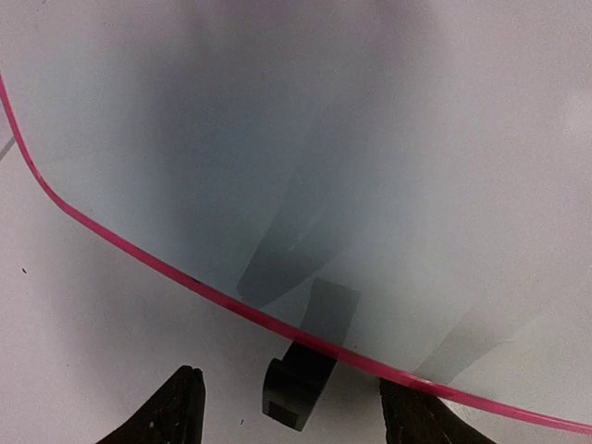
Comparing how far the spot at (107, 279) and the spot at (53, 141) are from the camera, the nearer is the spot at (107, 279).
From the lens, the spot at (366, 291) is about 11 cm away.
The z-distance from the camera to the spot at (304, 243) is 11 cm.
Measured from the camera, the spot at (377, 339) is 10 cm away.
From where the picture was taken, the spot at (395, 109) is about 12 cm away.
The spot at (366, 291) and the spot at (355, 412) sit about 4 cm from each other.
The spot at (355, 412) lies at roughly 10 cm from the camera.
